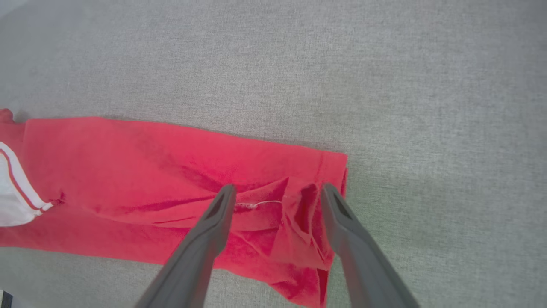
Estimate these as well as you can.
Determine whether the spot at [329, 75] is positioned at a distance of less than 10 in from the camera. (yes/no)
yes
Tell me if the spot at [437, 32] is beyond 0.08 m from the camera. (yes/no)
yes
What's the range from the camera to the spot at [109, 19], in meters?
~0.262 m
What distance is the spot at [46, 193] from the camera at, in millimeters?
~213 mm
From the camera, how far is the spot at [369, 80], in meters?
~0.167 m
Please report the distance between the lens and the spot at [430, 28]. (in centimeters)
~16.7 cm
